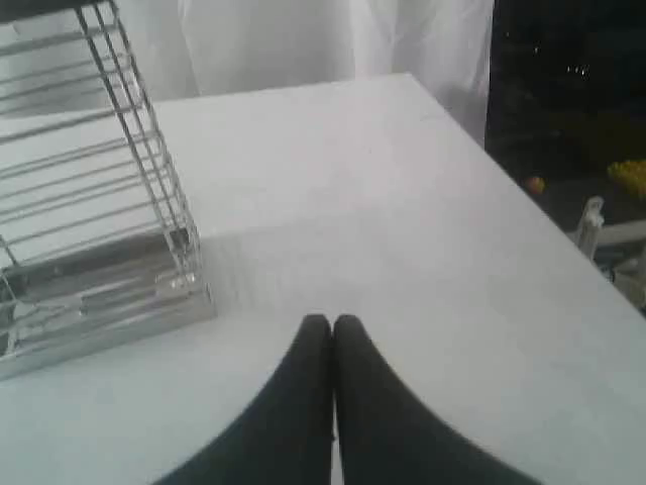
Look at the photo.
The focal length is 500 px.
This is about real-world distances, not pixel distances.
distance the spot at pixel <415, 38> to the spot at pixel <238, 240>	476mm
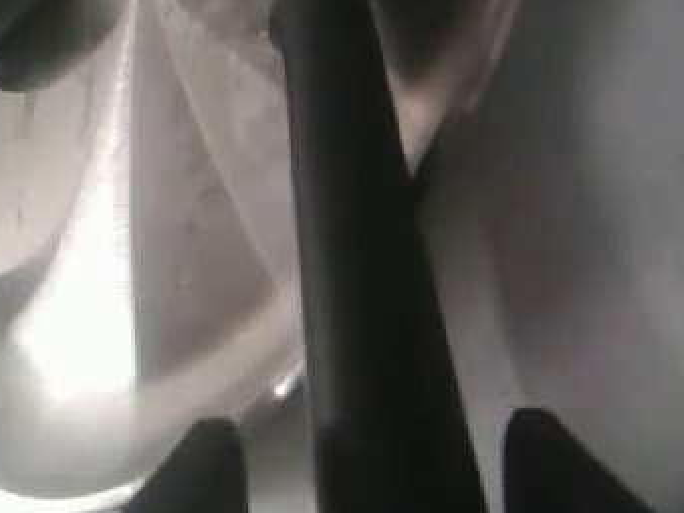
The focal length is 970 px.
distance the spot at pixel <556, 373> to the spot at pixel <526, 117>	39mm
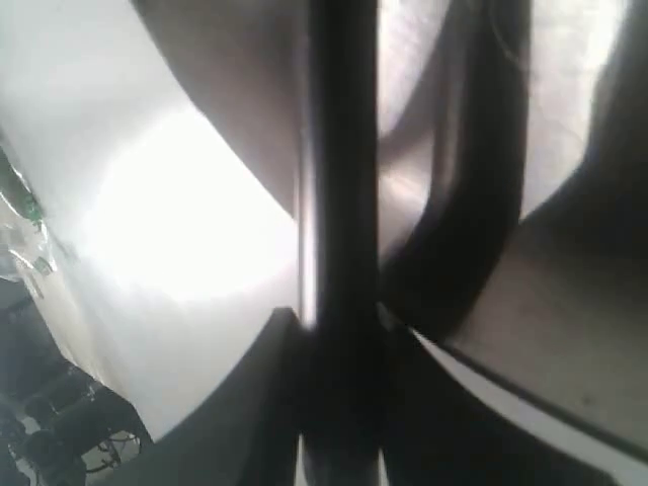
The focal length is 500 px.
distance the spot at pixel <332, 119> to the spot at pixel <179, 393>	399mm
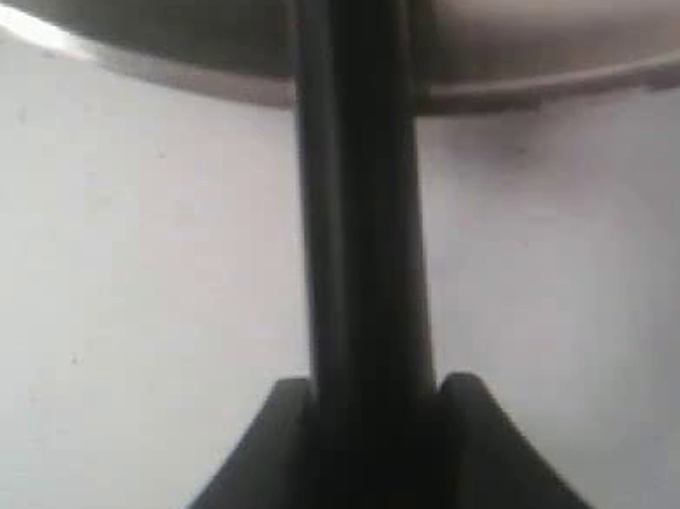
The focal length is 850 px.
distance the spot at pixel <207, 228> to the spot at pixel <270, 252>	10mm
